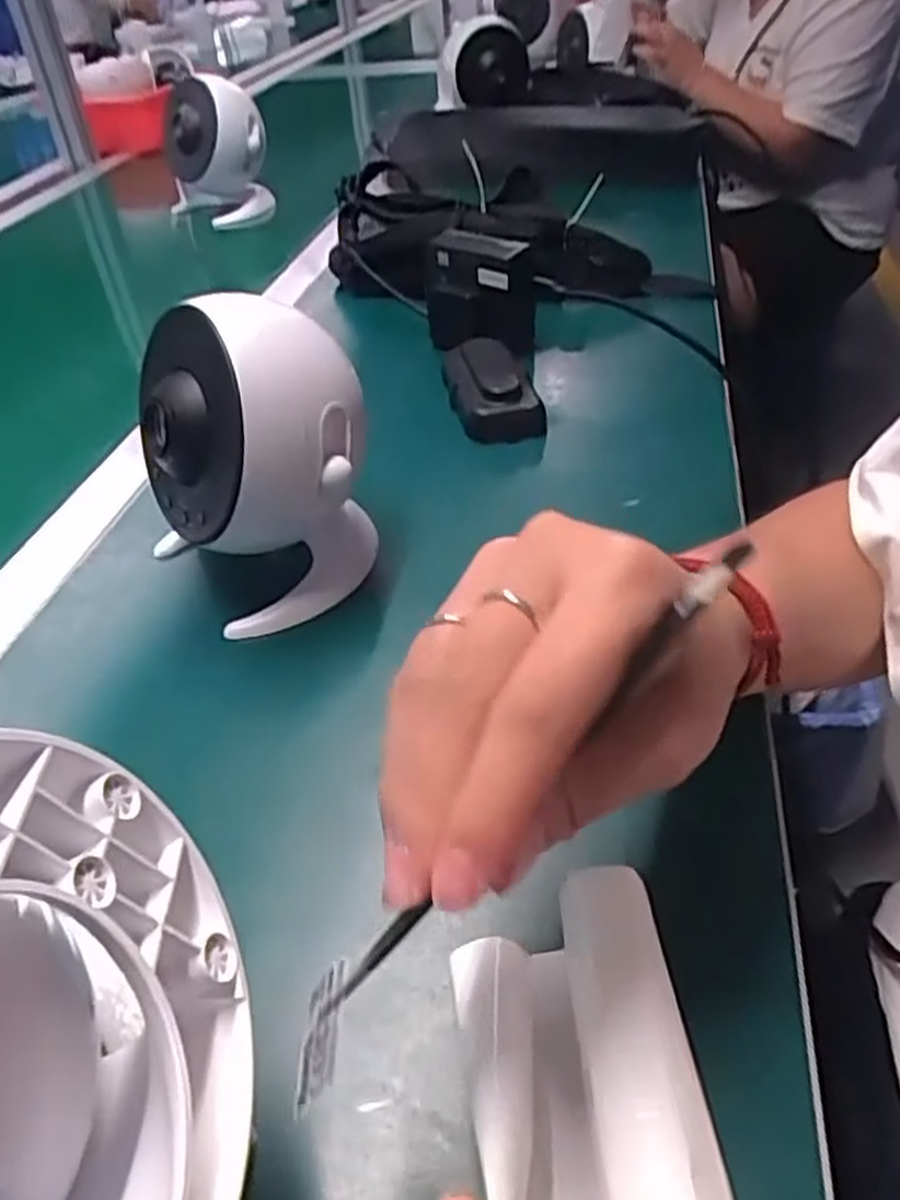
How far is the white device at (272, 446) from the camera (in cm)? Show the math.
Edges: (233, 292), (272, 635)
Actual size ≈ 16.4 cm
Size in the image = sqrt((272 - 233)^2 + (635 - 292)^2) = 345 px
Focal length ≈ 850 px
Depth = focal length * actual size / size in the image = 850 * 16.4 / 345 = 40.4 cm
